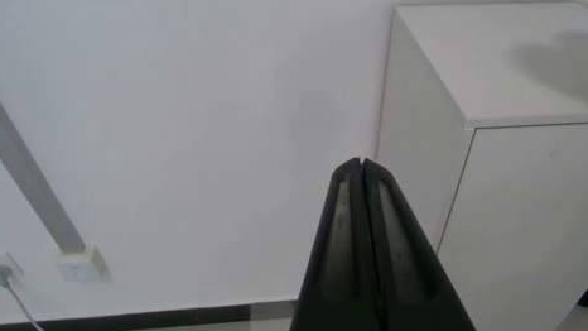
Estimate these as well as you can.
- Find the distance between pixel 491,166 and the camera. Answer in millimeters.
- Roughly 319 mm.
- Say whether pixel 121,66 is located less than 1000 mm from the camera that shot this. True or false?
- True
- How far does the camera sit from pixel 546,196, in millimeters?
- About 344 mm.
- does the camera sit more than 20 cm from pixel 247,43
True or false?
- True
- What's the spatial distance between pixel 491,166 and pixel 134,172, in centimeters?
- ~51.5 cm
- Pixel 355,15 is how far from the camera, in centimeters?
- Roughly 50.8 cm.
